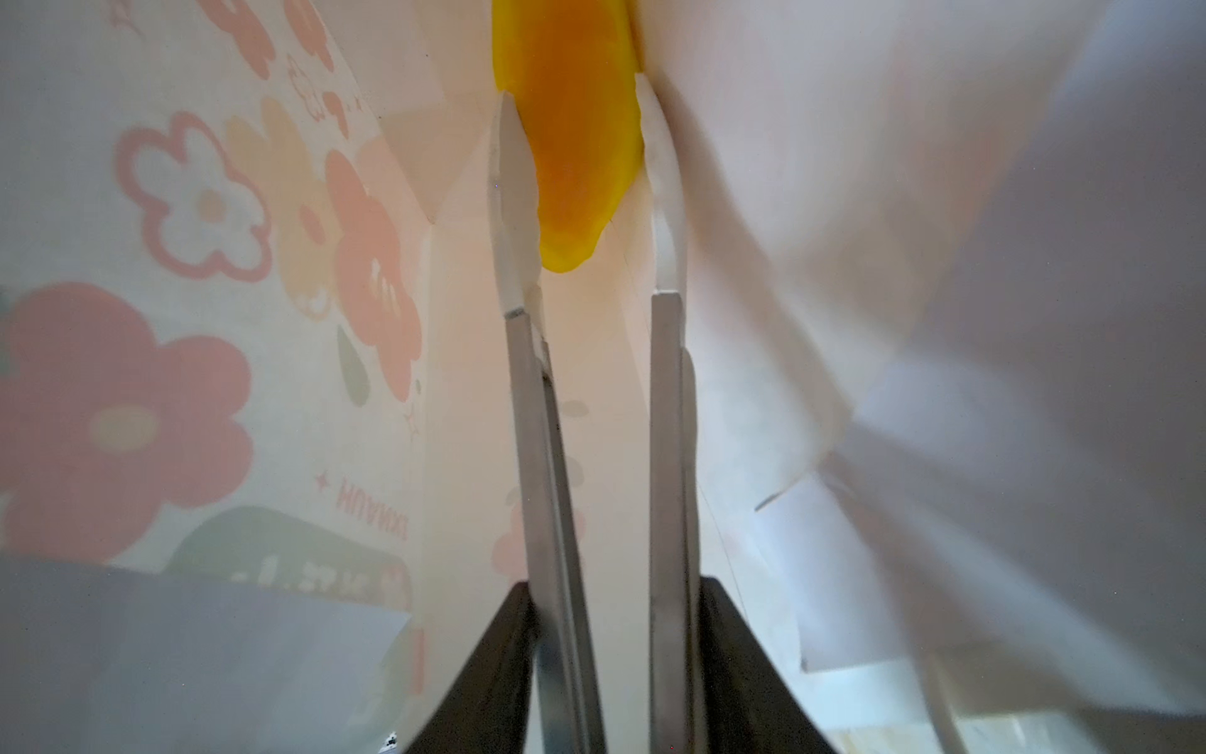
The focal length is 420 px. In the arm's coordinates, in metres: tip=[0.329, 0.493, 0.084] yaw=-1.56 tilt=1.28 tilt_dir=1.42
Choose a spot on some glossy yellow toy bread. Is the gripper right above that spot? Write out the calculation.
Glossy yellow toy bread: pixel (567, 131)
Where the gripper would land: (842, 544)
Gap right in the image: about -0.085 m
Gap up in the image: about 0.105 m
Image right, in the arm's axes = (cos(yaw), sin(yaw)) = (cos(-1.56), sin(-1.56)) = (0.011, -1.000)
Image up, in the arm's axes = (-sin(yaw), cos(yaw)) = (1.000, 0.011)
Move = gap right * image right + gap up * image up = -0.085 * (0.011, -1.000) + 0.105 * (1.000, 0.011) = (0.104, 0.086) m
Target = tip + move = (0.329, 0.493) + (0.104, 0.086) = (0.433, 0.579) m
Distance to move = sqrt(0.104^2 + 0.086^2) = 0.135 m
Lined up (within 0.02 m)? 0.135 >= 0.02, so no
